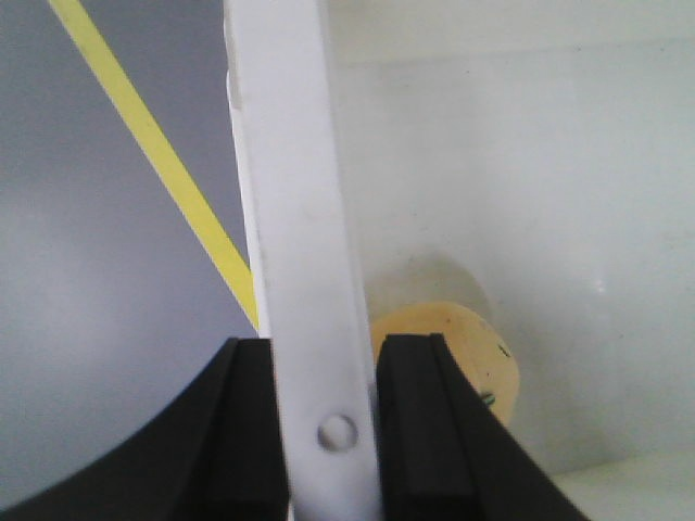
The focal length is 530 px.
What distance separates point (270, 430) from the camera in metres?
0.083

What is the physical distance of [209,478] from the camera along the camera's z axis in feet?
0.242

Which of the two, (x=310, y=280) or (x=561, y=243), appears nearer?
(x=310, y=280)

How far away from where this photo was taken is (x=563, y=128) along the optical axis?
13.70 inches

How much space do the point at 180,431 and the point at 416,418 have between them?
0.113 ft

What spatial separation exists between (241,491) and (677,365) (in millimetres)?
359

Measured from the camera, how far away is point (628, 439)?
33.5 cm

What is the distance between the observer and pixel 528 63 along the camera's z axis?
0.347 m

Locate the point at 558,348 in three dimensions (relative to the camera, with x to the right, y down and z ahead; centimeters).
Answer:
(14.0, 7.0, 33.7)

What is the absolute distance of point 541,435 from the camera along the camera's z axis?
0.327 meters

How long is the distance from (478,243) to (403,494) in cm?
27.8

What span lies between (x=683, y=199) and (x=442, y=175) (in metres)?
0.163

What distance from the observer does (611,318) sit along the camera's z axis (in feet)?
1.128

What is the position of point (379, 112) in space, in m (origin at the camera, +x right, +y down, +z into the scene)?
(0.028, -0.078, 0.335)

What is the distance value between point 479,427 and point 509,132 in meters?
0.293

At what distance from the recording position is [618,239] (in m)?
0.349

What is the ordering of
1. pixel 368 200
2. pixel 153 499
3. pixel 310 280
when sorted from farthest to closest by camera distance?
pixel 368 200, pixel 310 280, pixel 153 499

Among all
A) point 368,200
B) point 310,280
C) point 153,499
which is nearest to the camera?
point 153,499

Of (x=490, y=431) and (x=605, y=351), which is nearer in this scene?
(x=490, y=431)

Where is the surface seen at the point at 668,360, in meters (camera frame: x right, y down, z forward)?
(0.212, 0.079, 0.344)

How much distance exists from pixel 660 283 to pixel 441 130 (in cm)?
17.3

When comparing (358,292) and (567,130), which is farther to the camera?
(567,130)

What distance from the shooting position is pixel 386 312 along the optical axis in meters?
0.316
